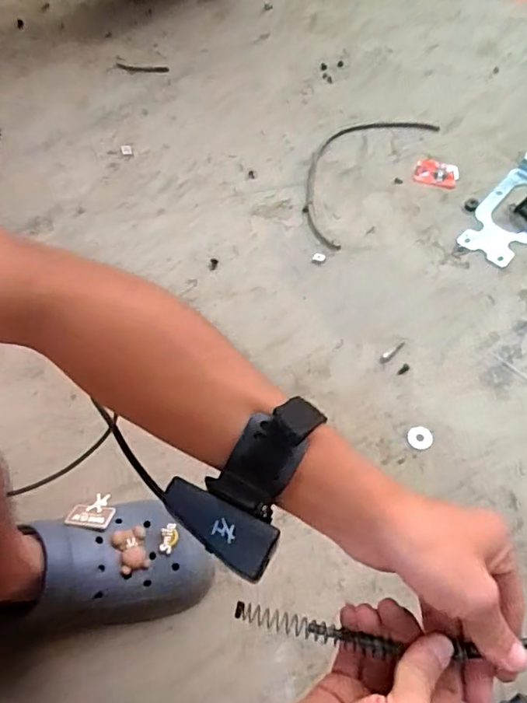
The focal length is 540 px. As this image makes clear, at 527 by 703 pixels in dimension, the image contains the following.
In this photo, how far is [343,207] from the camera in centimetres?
85.8

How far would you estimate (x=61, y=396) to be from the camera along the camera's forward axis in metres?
0.692

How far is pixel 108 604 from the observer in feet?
1.713

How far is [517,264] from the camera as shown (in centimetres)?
79.4

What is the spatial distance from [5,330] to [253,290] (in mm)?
493

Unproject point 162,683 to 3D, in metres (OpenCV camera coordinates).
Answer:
(-0.098, 0.320, 0.522)

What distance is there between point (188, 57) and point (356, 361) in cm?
70.6

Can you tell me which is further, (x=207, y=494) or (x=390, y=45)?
(x=390, y=45)

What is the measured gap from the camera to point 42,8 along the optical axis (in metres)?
1.092

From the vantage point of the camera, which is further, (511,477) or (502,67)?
(502,67)

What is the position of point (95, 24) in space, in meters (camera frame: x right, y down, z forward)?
(-0.332, -0.645, 1.071)

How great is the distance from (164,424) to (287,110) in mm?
813

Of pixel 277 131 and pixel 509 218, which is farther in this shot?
pixel 277 131

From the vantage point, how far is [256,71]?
1012mm

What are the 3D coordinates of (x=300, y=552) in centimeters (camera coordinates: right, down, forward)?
(4.0, 21.9, 59.2)

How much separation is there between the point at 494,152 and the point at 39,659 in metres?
0.966

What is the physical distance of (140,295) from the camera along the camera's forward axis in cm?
30.4

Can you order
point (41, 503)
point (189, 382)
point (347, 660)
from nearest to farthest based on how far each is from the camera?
point (189, 382), point (347, 660), point (41, 503)

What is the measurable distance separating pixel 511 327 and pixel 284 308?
1.012 feet

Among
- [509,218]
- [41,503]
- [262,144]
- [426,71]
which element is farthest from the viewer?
[426,71]

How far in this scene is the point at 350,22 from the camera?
1.101 m

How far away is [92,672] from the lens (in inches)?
20.80

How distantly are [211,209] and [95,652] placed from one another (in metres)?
0.614
